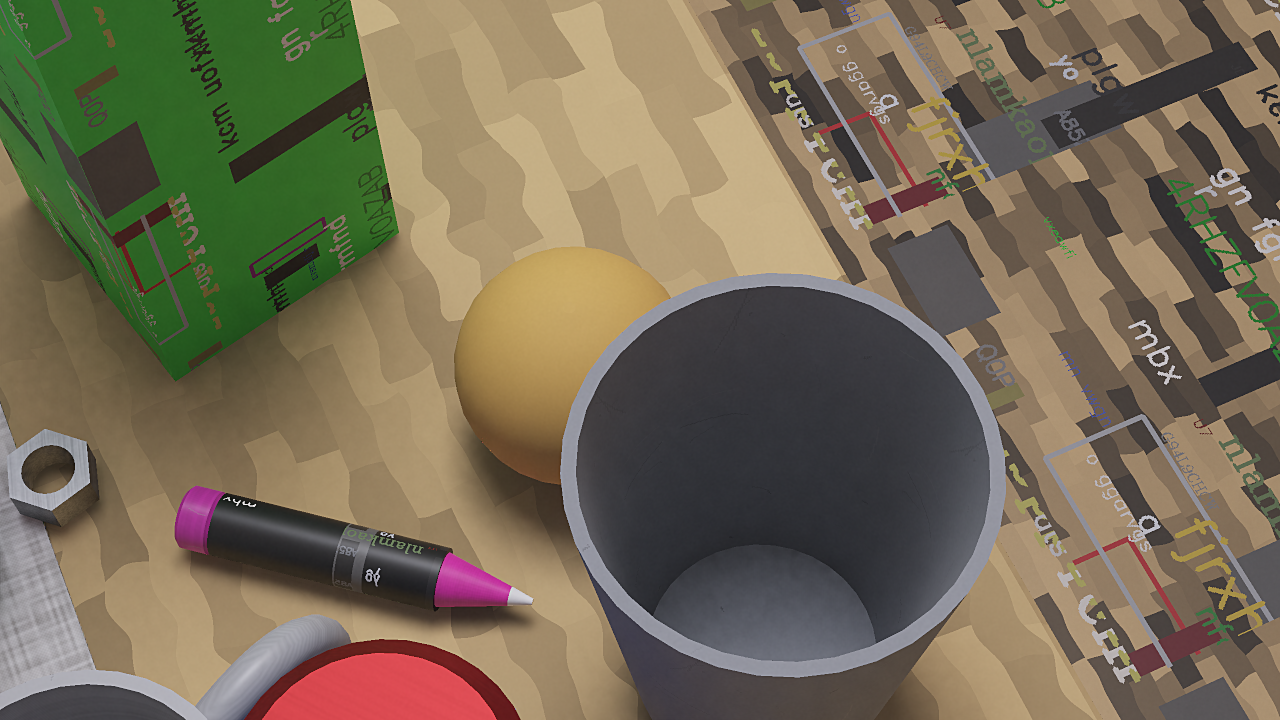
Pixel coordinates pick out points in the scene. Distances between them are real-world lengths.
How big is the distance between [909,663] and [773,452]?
0.074 m

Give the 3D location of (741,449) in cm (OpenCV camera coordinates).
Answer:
(2.3, 2.0, 48.3)

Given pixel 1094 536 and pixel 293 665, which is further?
pixel 1094 536

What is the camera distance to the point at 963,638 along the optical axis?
20.13 inches

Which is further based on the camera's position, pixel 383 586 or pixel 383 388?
pixel 383 388

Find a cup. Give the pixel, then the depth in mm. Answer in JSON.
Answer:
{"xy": [780, 496], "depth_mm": 500}

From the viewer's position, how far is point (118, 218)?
0.479 m

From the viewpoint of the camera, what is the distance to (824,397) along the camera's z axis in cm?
46.3

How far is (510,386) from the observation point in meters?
0.490

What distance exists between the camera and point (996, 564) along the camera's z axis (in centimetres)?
52.0

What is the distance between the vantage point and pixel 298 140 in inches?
19.81

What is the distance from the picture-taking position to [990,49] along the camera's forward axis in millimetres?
1518

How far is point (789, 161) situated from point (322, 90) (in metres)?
1.000

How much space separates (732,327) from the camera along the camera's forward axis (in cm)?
44.4

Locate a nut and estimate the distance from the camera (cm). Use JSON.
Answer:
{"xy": [43, 457], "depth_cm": 52.8}

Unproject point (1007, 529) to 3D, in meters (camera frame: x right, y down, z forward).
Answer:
(0.229, 0.106, 1.348)

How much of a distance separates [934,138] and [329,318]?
3.223ft

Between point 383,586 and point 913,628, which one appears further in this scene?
point 383,586

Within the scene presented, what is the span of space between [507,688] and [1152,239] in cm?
102.2
